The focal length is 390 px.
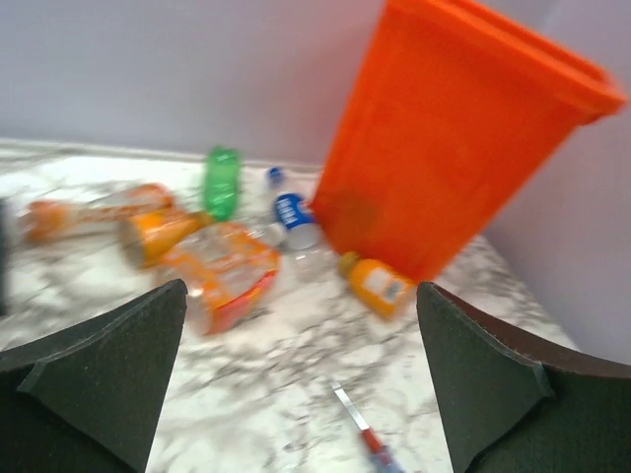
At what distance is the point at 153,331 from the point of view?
0.119 meters

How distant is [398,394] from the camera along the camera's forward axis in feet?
1.629

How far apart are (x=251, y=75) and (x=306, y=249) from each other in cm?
31.0

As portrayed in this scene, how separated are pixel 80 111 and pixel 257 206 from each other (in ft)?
1.007

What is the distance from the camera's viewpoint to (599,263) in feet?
2.285

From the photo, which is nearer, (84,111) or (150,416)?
(150,416)

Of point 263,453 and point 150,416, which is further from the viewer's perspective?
point 263,453

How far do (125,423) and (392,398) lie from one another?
440 mm

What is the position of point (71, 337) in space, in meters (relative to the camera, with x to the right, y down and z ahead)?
(-0.058, 0.023, 0.090)

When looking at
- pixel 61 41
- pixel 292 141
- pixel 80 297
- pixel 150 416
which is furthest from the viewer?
pixel 292 141

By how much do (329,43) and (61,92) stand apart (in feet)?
1.390

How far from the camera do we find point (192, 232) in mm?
502

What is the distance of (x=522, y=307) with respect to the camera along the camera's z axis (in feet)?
2.386

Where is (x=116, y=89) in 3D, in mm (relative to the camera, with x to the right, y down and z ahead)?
(-309, -233, 585)

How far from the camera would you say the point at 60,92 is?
0.559 m

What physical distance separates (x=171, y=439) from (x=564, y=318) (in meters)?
0.731

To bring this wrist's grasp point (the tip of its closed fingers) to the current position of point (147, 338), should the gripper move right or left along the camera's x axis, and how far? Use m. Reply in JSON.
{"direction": "left", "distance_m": 0.044}

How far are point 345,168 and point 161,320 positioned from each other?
1.510 feet

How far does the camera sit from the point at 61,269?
45.2 centimetres

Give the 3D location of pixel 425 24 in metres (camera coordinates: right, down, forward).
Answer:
(0.115, -0.234, 0.413)

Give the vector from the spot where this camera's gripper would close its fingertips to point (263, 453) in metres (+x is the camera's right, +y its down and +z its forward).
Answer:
(-0.049, 0.197, 0.240)

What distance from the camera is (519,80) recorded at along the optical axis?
0.390 m

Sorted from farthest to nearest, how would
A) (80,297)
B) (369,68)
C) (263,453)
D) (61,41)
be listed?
(61,41) → (369,68) → (80,297) → (263,453)

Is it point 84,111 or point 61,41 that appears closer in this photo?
point 61,41

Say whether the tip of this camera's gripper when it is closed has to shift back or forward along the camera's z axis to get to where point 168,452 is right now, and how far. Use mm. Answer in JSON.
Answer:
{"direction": "forward", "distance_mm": 211}

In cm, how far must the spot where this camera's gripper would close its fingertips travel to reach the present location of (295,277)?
43.0

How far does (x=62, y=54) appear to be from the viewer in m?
0.526
